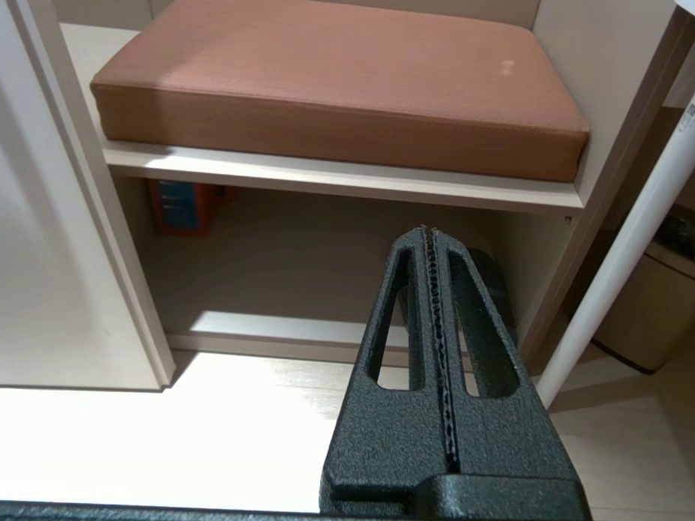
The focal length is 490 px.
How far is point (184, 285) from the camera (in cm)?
97.8
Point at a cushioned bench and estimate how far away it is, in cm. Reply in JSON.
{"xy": [340, 83], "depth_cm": 67.3}
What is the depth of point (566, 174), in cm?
69.7
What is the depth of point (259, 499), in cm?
75.2
